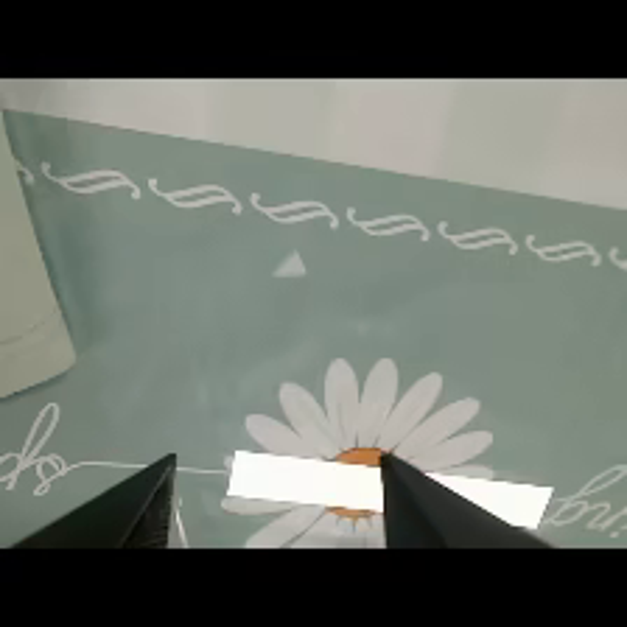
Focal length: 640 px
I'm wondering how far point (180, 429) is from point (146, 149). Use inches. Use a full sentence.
The Euclidean distance from point (146, 149) to point (180, 429) measures 4.4 inches.
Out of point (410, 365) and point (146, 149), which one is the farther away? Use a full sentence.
Checking point (410, 365) against point (146, 149), the farther from the camera turns out to be point (410, 365).
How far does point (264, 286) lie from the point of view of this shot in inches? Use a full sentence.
The z-distance from the camera to point (264, 286) is 9.5 inches.
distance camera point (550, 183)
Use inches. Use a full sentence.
Measured from the camera, point (550, 183) is 9.2 inches away.
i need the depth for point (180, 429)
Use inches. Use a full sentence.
The depth at point (180, 429) is 10.4 inches.
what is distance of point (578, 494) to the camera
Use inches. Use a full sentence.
The range from the camera to point (578, 494) is 11.7 inches.
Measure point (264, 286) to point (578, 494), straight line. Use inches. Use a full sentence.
In the real scene, point (264, 286) and point (578, 494) are separated by 7.0 inches, point to point.
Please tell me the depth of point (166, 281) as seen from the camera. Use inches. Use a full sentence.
Point (166, 281) sits 9.3 inches from the camera.
